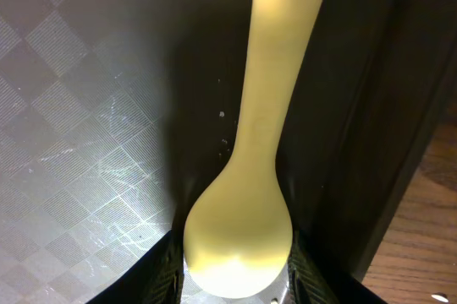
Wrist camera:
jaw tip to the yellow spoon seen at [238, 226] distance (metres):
0.017
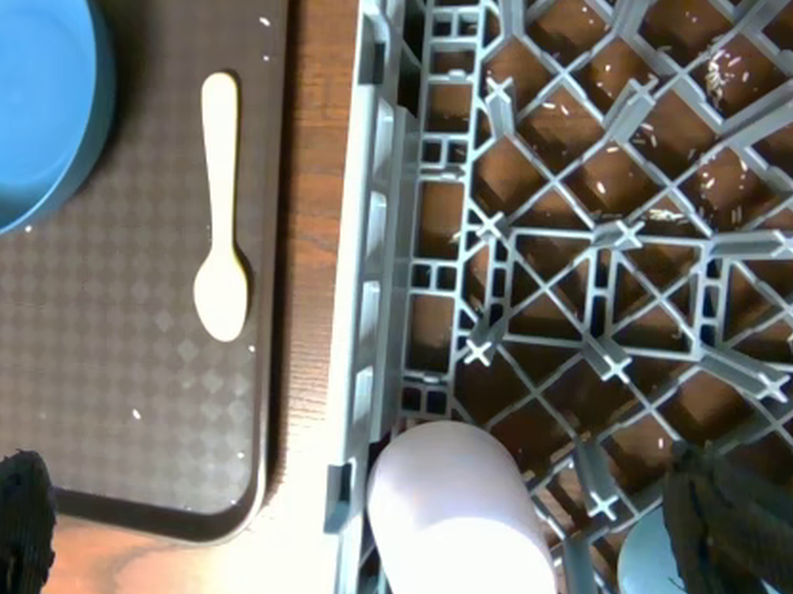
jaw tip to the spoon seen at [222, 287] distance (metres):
0.290
